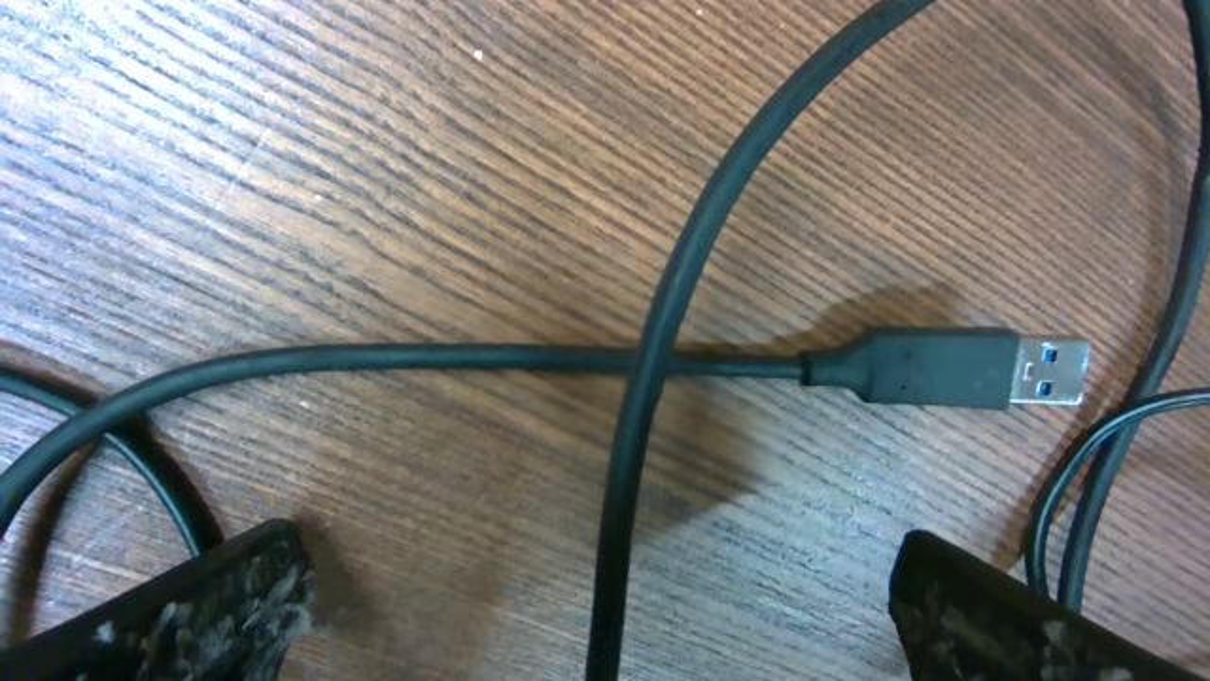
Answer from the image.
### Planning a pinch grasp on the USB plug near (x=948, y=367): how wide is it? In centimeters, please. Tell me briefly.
The USB plug near (x=948, y=367) has a width of 1.4 centimeters.

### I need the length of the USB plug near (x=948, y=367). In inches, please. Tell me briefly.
In real life, the USB plug near (x=948, y=367) is about 2.0 inches long.

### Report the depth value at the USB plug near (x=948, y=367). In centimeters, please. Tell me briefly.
In camera coordinates, the USB plug near (x=948, y=367) has a depth of 11.0 centimeters.

